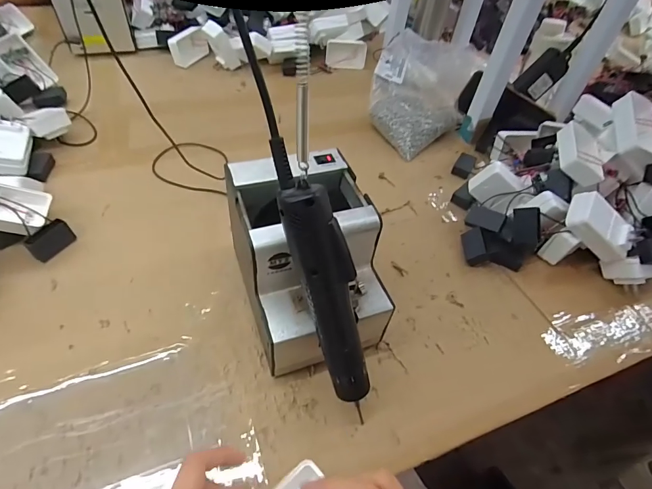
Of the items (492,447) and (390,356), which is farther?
(492,447)

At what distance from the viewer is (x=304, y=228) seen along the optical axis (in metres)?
0.283

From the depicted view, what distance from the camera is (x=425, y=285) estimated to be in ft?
1.603

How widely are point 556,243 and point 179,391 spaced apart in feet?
1.613

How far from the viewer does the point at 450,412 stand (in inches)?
15.15

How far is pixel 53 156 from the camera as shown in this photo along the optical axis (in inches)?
22.79

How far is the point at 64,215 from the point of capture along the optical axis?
0.502m

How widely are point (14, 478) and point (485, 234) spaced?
56.6cm

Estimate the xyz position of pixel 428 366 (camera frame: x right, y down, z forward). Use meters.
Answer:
(0.113, 0.133, 0.415)

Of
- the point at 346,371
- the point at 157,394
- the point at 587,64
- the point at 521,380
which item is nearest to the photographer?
the point at 346,371

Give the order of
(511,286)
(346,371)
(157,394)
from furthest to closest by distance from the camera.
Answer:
(511,286), (157,394), (346,371)

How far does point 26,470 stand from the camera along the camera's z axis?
320 mm

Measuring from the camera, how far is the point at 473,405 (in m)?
0.388

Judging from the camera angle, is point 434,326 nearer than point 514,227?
Yes

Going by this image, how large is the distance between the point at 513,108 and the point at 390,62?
22.9 centimetres

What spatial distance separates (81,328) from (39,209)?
0.172m

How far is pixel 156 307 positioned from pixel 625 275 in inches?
22.81

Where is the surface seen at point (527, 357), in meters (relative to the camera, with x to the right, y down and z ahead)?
(0.229, 0.129, 0.432)

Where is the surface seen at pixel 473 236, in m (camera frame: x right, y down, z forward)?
(0.202, -0.010, 0.519)

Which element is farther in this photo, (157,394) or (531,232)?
(531,232)

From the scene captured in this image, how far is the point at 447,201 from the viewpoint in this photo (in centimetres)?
60.4

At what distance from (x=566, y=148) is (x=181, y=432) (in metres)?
0.570

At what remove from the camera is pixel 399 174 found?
63.6cm
